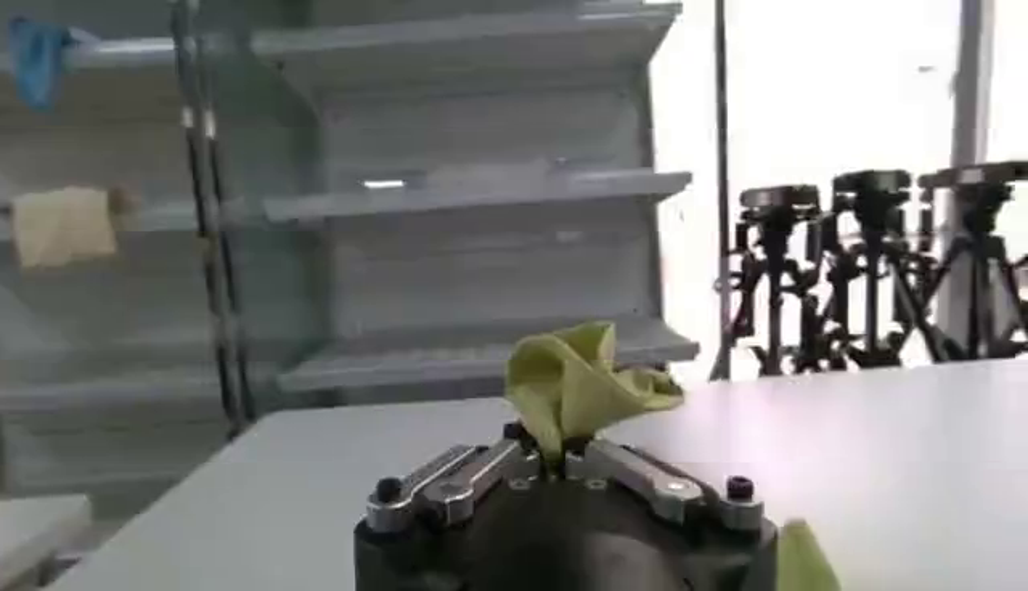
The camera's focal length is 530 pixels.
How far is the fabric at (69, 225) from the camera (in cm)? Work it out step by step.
Actual size ≈ 18.8 cm
Edges: (15, 235), (110, 218)
Size in pixels = √((110 − 15)² + (235 − 218)²) = 97 px
Distance from the camera = focal length × actual size / size in pixels = 530 × 18.8 / 97 = 102.7 cm
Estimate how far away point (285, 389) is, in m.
1.134
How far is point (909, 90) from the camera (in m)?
1.654
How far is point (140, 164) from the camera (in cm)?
143.4
